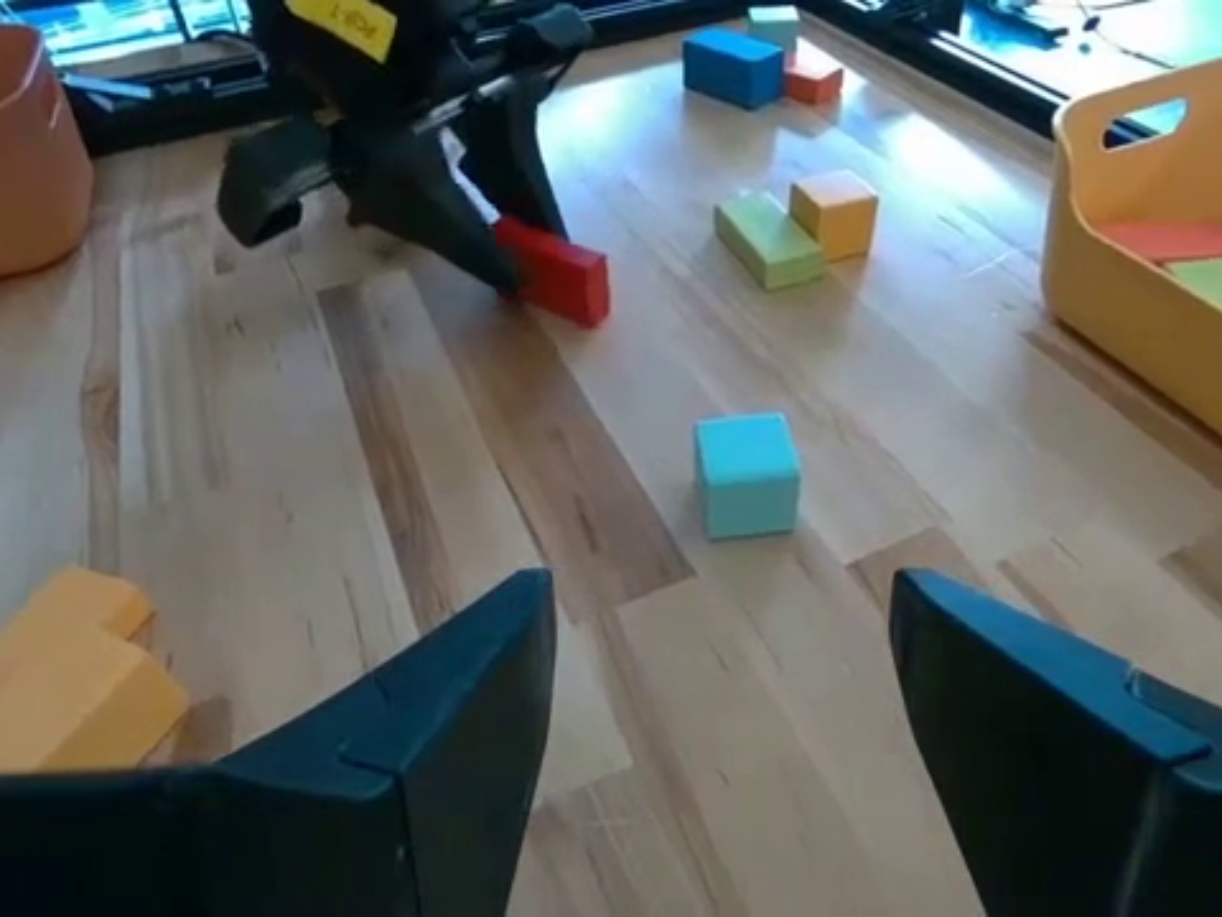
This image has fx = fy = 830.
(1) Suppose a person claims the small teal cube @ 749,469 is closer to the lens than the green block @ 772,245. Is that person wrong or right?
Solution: right
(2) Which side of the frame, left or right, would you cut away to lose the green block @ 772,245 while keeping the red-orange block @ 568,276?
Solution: right
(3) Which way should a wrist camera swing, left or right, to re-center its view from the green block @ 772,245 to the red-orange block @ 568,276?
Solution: left
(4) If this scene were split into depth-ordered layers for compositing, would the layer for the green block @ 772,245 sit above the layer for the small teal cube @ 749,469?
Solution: no
